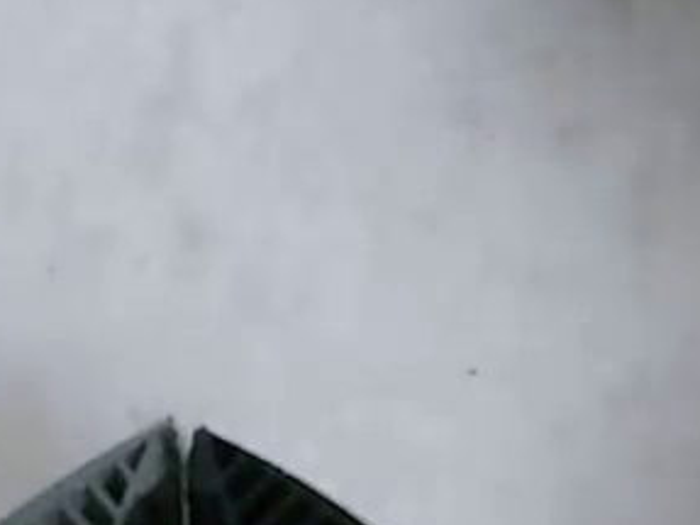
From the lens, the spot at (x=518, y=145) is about 181mm away.
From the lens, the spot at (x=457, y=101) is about 184mm away.
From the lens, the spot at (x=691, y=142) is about 179mm away.
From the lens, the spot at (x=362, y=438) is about 171mm away.
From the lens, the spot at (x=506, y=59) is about 185mm away.
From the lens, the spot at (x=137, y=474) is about 113mm away.
